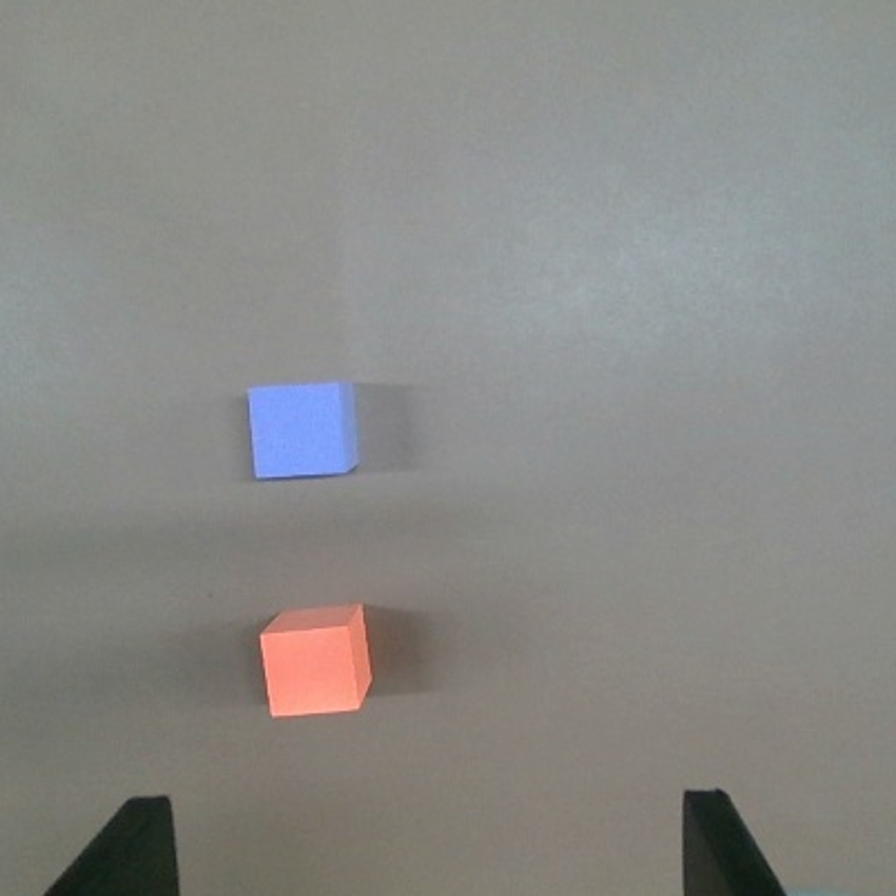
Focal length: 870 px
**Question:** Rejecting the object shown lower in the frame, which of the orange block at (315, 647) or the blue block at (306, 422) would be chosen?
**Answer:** The blue block.

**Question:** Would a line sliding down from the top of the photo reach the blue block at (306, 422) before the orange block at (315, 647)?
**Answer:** Yes.

